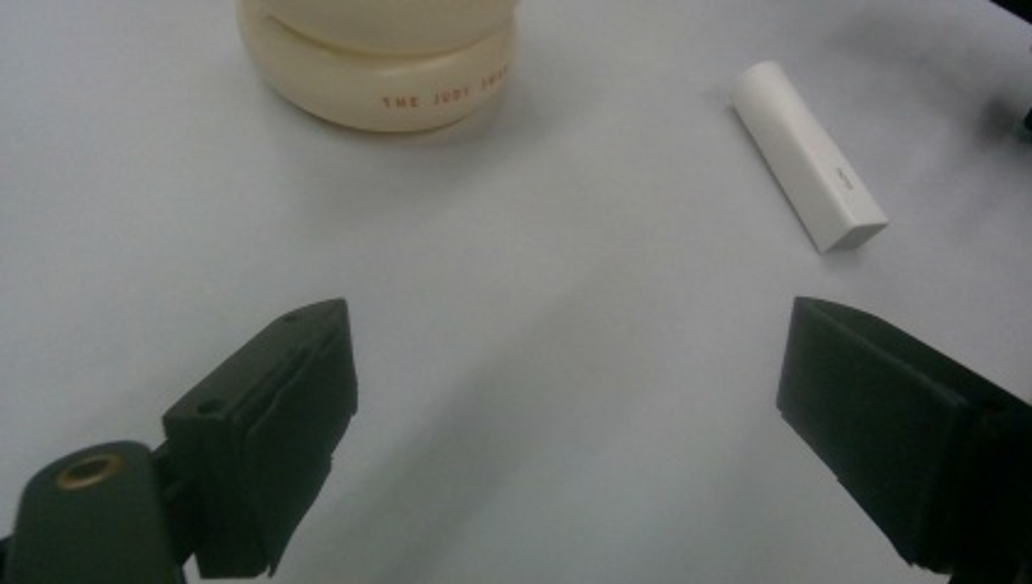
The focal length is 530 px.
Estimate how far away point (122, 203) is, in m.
0.16
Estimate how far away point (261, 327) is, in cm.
15.0
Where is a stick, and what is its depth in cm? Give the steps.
Position in the image: (809, 154)
Edge pixels: (744, 71), (860, 245)
Apparent size = sqrt((860 - 744)^2 + (245 - 71)^2) = 209 px
True size ≈ 9.0 cm
Depth = focal length * true size / apparent size = 530 * 9.0 / 209 = 22.8 cm
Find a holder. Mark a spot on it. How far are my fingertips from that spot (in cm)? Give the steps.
Where the fingertips would meet: at (561, 327), depth ≈ 11.4 cm
Holder: at (378, 62), depth ≈ 16.9 cm
Ahead = object depth - fingertip depth = 16.9 - 11.4 = 5.5 cm
Right of the fingertips ≈ -5.4 cm
Down from the fingertips ≈ -8.1 cm
Distance = sqrt(ahead^2 + right^2 + down^2) = sqrt(5.5^2 + (-5.4)^2 + (-8.1)^2) = 11.2 cm
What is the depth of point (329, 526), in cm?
12.8
